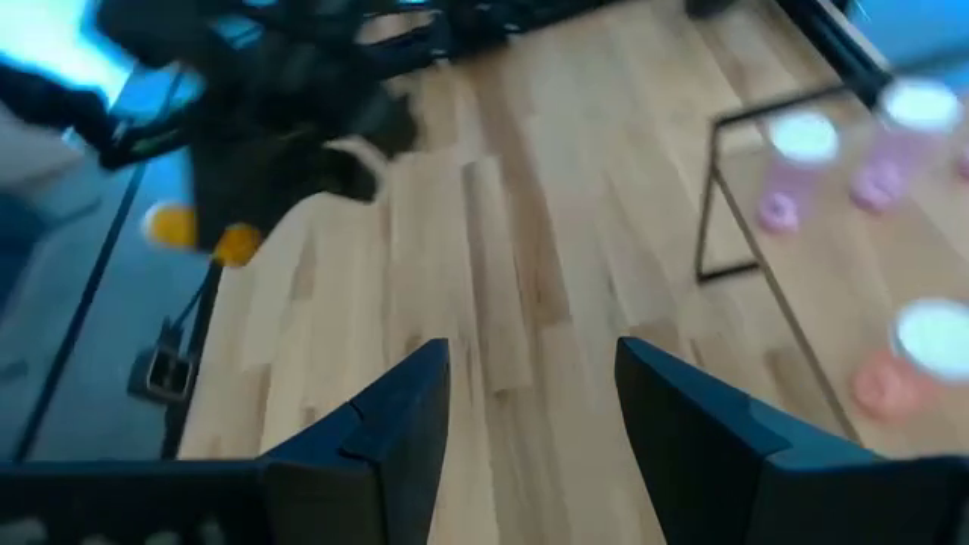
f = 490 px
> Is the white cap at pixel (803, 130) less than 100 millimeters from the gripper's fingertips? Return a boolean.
False
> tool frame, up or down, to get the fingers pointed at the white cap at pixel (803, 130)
Up
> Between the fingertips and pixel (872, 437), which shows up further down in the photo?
Pixel (872, 437)
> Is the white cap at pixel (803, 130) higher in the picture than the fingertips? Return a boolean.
True
